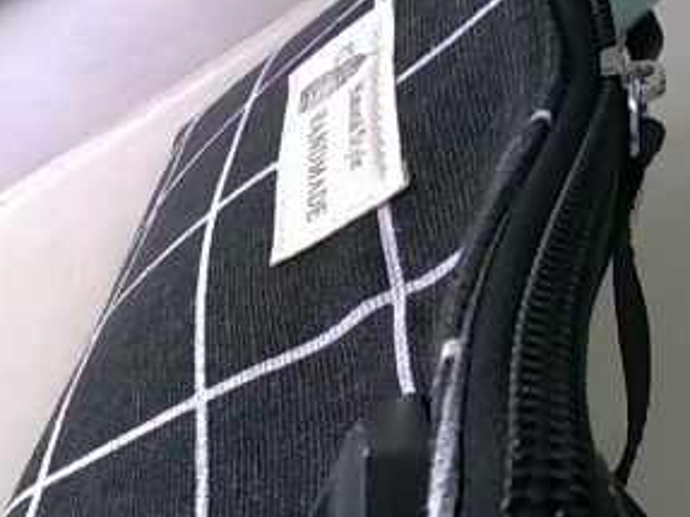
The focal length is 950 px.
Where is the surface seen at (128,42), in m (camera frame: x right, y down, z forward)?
(-0.066, -0.066, 0.304)

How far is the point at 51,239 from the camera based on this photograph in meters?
0.218

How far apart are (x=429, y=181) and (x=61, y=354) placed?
89 millimetres

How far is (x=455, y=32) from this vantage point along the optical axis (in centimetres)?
15.1

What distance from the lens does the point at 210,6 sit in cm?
32.5

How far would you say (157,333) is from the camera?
6.33 inches

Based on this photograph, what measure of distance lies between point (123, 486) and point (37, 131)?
5.83 inches

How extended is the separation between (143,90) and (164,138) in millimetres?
30

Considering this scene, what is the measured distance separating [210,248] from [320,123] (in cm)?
2.9

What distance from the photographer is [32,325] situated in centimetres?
19.2

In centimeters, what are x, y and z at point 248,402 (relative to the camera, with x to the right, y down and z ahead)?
(-1.3, 2.0, 13.1)

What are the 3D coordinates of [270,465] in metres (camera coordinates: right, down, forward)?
(-0.009, 0.026, 0.119)

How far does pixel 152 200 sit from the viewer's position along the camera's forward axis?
219 mm

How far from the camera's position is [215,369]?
0.464 ft

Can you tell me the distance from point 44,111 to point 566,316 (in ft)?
0.713

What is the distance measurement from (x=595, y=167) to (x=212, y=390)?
0.210 ft

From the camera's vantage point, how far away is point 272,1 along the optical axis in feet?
1.071

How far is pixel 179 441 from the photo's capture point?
13.6cm
